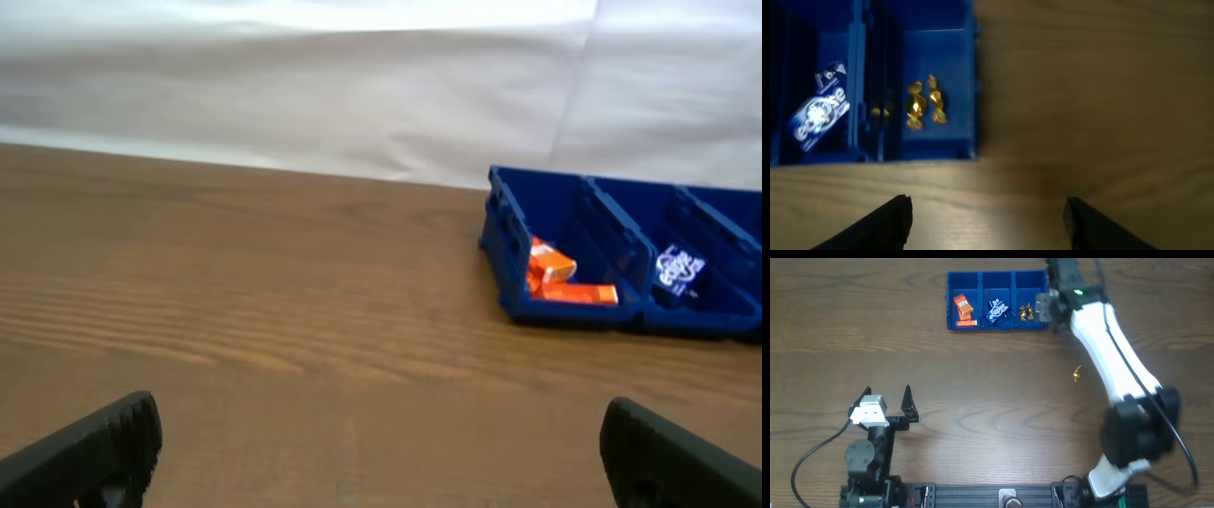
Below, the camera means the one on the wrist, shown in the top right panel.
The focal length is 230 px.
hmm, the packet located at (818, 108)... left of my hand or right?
Left.
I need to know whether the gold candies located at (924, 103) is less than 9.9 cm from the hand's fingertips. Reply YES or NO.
NO.
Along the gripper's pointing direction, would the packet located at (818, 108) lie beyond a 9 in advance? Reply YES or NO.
NO.
